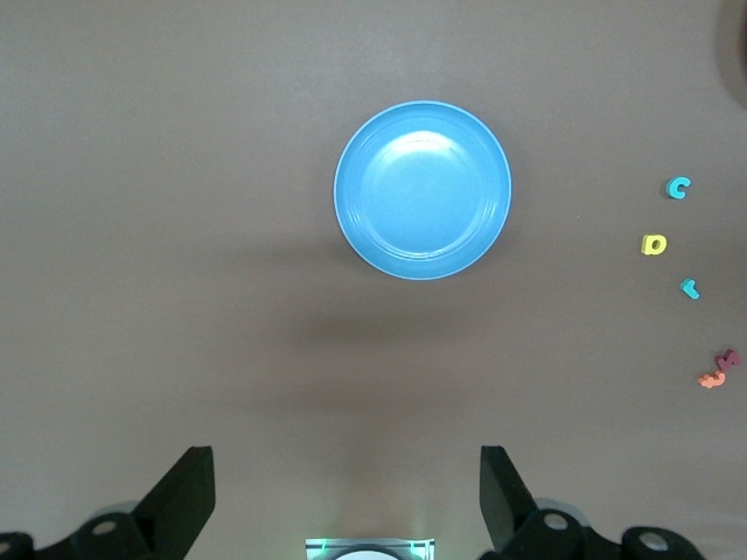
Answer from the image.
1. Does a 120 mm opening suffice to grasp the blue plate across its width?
No
